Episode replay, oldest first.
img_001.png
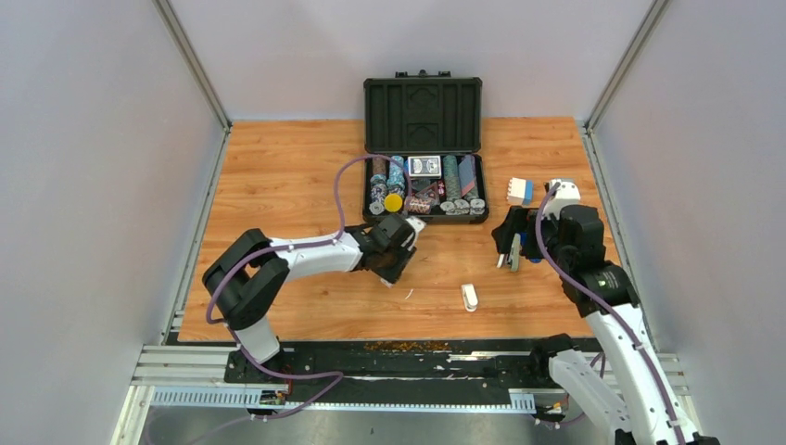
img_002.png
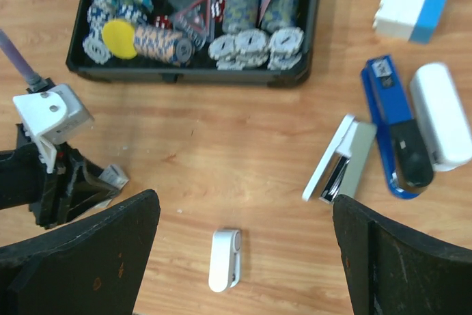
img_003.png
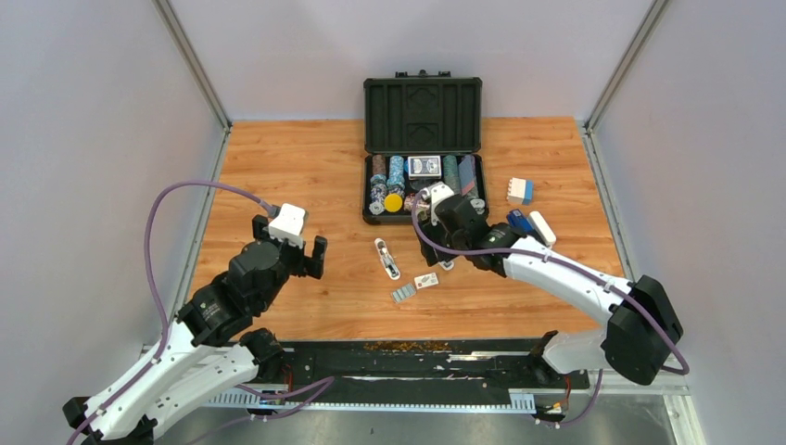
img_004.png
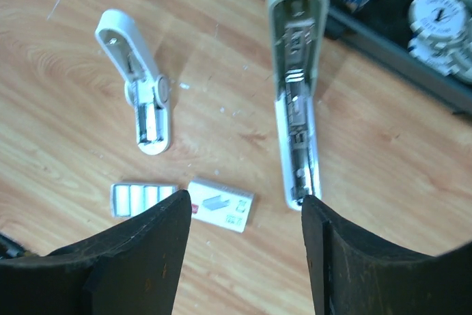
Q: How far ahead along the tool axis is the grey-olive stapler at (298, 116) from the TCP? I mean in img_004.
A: Around 3.1 inches forward.
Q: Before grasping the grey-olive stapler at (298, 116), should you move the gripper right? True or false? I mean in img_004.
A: True.
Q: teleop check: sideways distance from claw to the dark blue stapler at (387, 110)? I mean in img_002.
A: Just about 5.2 inches right.
